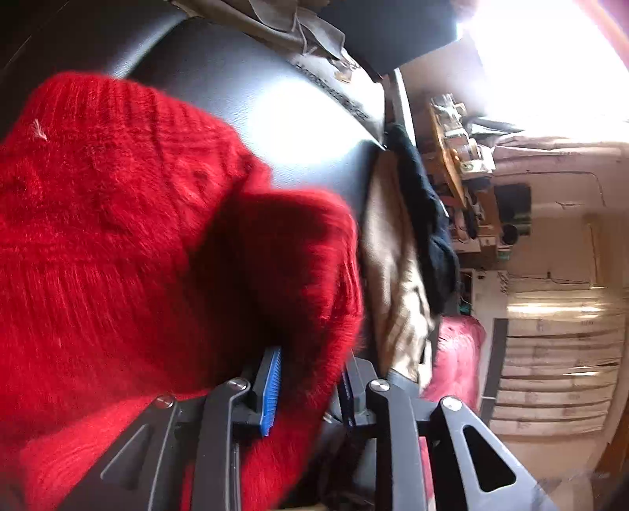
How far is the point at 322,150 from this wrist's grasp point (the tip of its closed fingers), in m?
0.260

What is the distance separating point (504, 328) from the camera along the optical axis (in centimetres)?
203.5

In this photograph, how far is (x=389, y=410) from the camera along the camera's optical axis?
64 mm

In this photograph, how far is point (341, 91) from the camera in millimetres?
497

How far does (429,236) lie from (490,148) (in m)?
1.295

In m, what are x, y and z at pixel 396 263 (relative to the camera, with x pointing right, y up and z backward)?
(0.133, 0.012, -0.360)

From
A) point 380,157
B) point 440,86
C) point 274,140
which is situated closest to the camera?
point 274,140

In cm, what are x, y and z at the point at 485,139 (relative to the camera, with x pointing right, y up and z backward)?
(104.7, 79.3, -100.6)

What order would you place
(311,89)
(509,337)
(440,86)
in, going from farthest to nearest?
(509,337), (440,86), (311,89)

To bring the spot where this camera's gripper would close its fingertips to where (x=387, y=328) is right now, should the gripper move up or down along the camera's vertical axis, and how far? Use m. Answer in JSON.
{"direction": "down", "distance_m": 0.054}

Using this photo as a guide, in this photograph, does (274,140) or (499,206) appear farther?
(499,206)

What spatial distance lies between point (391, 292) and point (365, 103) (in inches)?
21.90

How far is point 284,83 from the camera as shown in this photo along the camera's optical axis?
249 mm

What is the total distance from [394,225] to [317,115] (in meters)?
0.208

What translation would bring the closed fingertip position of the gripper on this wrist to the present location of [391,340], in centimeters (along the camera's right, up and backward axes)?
(12.6, -7.2, -22.3)

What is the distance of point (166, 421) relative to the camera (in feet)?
0.189

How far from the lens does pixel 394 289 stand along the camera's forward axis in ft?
1.167

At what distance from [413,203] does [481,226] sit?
1.790m

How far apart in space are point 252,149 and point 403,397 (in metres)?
0.244

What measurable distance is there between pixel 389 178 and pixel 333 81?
0.337 metres

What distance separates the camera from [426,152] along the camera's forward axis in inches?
39.44

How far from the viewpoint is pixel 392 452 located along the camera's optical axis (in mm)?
47

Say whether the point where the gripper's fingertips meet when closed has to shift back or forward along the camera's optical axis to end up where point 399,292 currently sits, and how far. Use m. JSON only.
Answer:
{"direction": "forward", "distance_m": 0.221}

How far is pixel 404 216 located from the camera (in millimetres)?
373

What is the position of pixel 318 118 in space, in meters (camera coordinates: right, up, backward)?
(0.011, 0.217, -0.294)

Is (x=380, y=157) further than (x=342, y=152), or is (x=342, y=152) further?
(x=380, y=157)

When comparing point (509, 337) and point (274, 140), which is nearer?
point (274, 140)
